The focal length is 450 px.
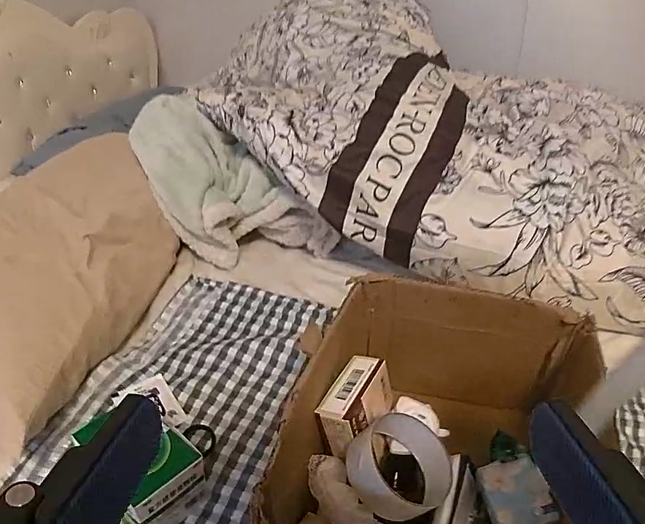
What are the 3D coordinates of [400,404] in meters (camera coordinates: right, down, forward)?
(0.067, 0.122, 0.370)

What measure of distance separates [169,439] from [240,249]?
43.1 cm

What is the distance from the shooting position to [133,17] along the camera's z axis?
4.362ft

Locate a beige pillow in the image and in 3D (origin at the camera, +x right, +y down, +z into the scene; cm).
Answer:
[27,283], at (-34.2, 2.3, 44.1)

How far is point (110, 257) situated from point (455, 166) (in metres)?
0.464

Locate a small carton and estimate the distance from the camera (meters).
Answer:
(355, 400), 0.336 meters

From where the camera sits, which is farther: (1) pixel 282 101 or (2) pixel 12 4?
(2) pixel 12 4

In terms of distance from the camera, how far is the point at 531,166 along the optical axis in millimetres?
563

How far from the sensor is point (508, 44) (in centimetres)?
106.9

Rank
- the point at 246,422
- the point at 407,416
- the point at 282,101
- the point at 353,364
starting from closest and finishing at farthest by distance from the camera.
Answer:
the point at 407,416
the point at 353,364
the point at 246,422
the point at 282,101

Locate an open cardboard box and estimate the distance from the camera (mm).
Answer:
(508, 349), 403 mm

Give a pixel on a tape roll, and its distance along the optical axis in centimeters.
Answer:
(399, 465), 35.3 centimeters

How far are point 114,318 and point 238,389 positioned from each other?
0.170m

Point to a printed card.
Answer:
(162,393)

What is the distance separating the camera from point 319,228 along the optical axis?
2.234ft

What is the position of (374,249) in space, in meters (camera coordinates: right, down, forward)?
(0.070, -0.016, 0.602)

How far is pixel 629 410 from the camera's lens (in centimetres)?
43.3

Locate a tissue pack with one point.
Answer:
(512,502)

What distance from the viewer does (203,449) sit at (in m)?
0.408

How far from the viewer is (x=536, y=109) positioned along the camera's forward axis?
0.713m

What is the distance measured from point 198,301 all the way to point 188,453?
11.55 inches

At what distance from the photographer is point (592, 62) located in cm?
99.6

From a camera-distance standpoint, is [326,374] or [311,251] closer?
[326,374]
